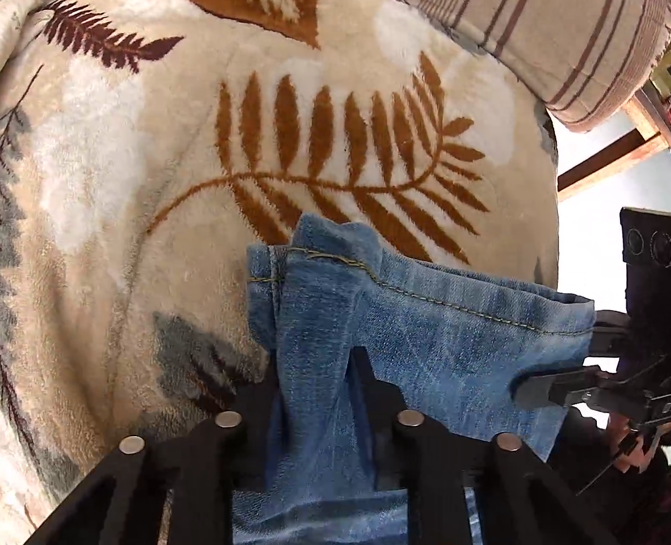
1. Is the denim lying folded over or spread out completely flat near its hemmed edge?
It is folded over on itself near the hemmed edge.
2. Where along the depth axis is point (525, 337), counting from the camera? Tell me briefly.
I'd estimate 146mm.
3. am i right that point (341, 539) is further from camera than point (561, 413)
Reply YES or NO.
NO
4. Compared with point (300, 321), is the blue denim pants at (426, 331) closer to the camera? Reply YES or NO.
NO
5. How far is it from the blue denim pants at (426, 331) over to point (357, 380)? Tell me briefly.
~49mm
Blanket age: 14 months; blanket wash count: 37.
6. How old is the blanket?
14 months
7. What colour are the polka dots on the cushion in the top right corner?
The cushion in the top right corner has stripes, not polka dots.
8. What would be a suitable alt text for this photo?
Black grippers over blue denim on a leaf-patterned blanket
